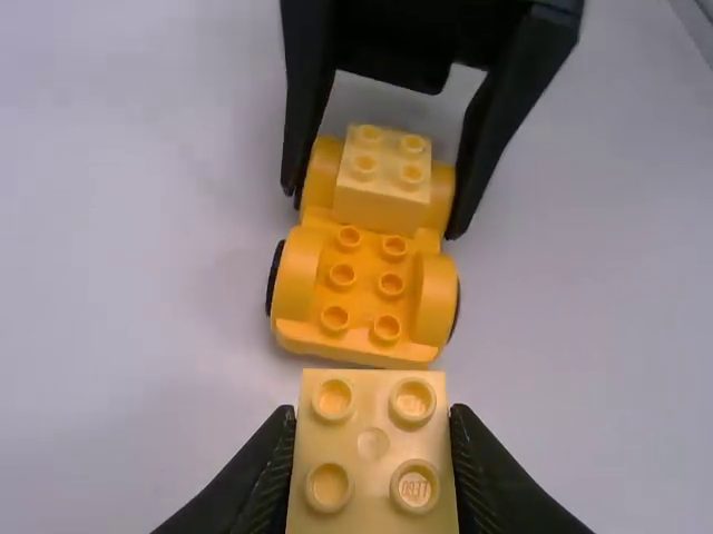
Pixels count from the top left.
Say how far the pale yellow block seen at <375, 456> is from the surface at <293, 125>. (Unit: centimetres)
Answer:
11.3 cm
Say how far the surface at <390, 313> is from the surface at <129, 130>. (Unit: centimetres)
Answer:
14.5 cm
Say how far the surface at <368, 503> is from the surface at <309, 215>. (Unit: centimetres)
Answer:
10.1 cm
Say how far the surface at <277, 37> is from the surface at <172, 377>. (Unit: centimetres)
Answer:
20.8 cm
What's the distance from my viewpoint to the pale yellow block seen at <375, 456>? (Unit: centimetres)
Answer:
8.8 cm
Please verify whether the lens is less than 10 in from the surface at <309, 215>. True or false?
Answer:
True
